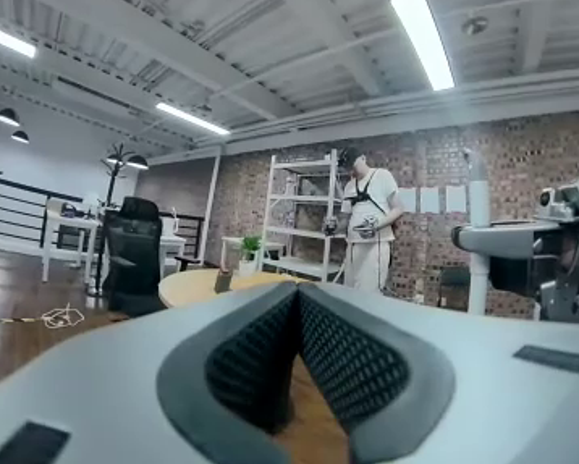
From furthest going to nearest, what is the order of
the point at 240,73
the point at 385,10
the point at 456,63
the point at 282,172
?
1. the point at 282,172
2. the point at 240,73
3. the point at 456,63
4. the point at 385,10

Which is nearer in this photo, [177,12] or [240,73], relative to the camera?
[177,12]

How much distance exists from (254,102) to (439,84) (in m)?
3.522

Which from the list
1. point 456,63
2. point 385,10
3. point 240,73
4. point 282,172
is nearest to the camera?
point 385,10

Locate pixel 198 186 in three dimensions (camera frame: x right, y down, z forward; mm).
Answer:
(-3222, -1478, 8248)

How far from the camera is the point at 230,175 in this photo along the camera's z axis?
24.000 ft

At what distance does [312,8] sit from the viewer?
192.5 centimetres

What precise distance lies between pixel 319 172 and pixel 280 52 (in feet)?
8.187

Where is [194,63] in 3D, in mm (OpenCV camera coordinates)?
(-1673, -2730, 3309)

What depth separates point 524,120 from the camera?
280.4 cm

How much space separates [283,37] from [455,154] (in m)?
3.594

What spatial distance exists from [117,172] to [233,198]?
12.345 ft

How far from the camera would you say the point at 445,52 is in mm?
1844

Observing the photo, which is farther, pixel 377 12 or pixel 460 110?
pixel 460 110

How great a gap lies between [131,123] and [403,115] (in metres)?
8.335

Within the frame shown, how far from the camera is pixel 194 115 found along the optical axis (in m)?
4.650

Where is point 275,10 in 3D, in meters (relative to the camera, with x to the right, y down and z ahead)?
(-0.232, -2.960, 2.412)

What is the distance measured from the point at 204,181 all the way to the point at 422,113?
6941 mm

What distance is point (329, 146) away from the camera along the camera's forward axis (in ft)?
16.959

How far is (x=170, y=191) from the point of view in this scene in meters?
9.138

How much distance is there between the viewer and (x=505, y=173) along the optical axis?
3151 millimetres

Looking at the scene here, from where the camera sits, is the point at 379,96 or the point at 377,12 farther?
the point at 379,96

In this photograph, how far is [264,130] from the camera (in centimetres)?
569.6
